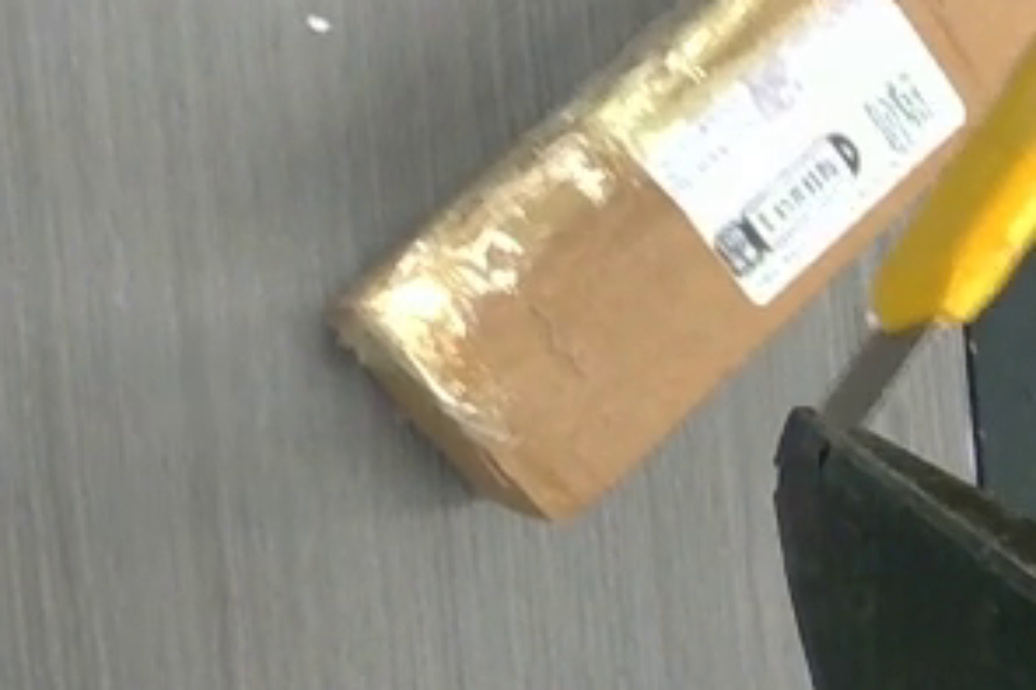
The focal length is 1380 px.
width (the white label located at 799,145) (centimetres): 4.5
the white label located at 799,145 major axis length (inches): 2.9
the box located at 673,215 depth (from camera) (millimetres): 326
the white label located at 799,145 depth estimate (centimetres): 33.1
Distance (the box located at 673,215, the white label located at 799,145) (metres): 0.036
